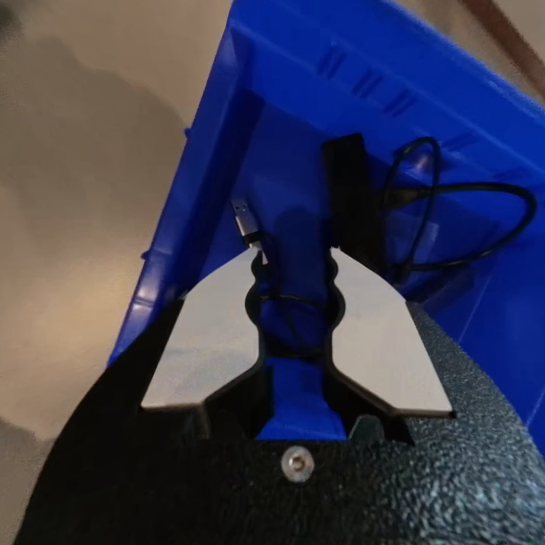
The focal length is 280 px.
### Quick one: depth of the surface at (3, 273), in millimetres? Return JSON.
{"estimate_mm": 205}

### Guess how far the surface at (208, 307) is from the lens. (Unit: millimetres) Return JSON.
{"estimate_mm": 92}

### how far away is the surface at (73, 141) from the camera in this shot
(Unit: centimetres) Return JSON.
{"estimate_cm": 19.5}

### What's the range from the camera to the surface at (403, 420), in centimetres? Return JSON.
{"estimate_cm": 5.9}

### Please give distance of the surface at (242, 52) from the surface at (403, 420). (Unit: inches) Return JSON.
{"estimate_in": 7.2}

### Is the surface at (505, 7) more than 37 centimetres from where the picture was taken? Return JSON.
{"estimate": false}

